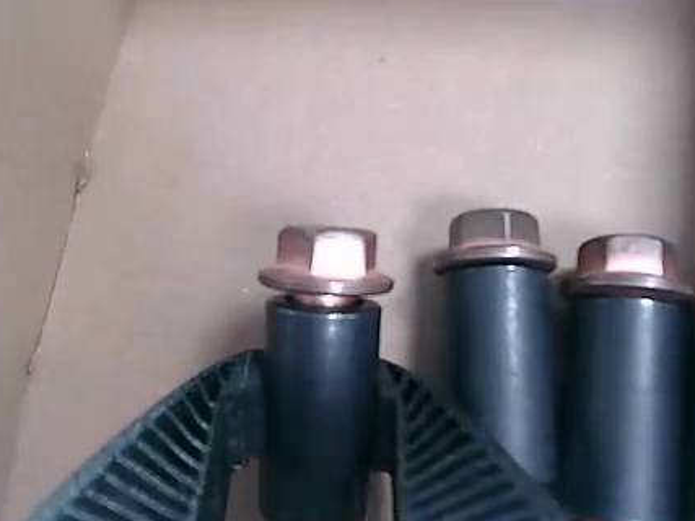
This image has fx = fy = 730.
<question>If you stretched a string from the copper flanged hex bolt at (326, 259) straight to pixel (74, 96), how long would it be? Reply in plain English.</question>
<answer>From the copper flanged hex bolt at (326, 259) to pixel (74, 96) it is 0.077 m.</answer>
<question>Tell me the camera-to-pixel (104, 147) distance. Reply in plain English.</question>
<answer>Pixel (104, 147) lies at roughly 0.161 m from the camera.</answer>
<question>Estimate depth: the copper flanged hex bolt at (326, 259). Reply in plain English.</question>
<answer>The copper flanged hex bolt at (326, 259) appears at a camera distance of 0.116 m.</answer>
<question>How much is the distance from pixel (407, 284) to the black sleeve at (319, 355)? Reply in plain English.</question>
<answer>Between pixel (407, 284) and the black sleeve at (319, 355), the distance is 0.033 m.</answer>
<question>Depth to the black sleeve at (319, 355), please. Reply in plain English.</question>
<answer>The estimated depth of the black sleeve at (319, 355) from the camera is 0.116 m.</answer>
